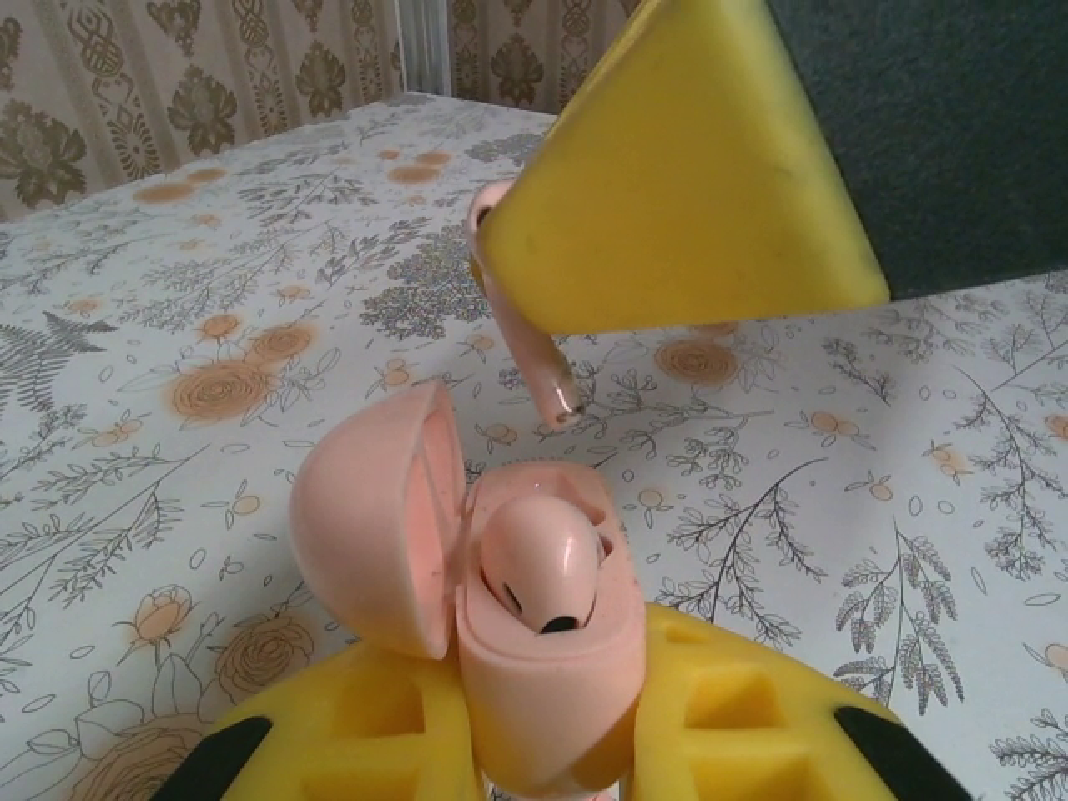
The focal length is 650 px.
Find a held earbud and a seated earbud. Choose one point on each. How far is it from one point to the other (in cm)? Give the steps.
Held earbud: at (533, 351), depth ≈ 8.4 cm
Seated earbud: at (534, 568), depth ≈ 6.5 cm
Difference across the image ≈ 2.3 cm
Depth difference = 8.4 − 6.5 = 1.9 cm
Straight-line distance = √(difference across the image² + depth difference²) = √(2.3² + 1.9²) = 3.0 cm
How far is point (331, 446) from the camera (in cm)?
7.0
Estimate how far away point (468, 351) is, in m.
0.317
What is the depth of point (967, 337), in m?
0.336
